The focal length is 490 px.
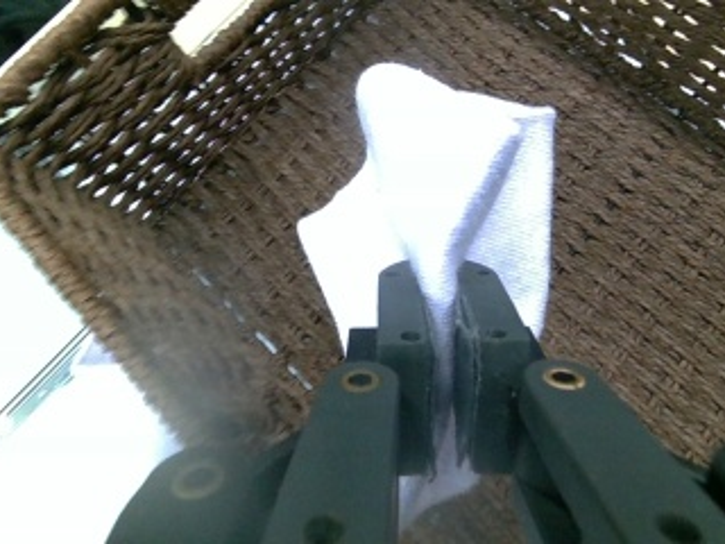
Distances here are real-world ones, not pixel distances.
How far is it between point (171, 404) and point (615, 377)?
0.196 metres

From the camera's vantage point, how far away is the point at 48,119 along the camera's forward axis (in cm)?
20.2

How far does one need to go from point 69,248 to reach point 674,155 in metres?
0.284

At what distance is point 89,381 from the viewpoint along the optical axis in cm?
27.7

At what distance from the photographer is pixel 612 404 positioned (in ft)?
0.207

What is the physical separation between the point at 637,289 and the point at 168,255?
0.808 ft

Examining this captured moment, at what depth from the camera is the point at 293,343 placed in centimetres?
25.9

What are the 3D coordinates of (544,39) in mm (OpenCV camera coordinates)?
(107, -136, 281)

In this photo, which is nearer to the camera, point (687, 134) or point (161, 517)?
point (161, 517)

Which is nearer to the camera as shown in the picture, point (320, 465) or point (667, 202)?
point (320, 465)

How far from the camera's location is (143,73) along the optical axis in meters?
0.218

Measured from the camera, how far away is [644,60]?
0.830 feet

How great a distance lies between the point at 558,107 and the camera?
0.883 feet

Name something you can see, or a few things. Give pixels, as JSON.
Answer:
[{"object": "white-lilac cloth", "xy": [461, 180]}]

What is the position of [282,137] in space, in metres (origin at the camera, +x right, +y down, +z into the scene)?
(-0.047, -0.079, 0.292)

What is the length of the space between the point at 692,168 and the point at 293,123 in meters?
0.221

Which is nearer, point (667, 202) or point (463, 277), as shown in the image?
point (463, 277)

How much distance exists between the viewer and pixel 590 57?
27.4cm
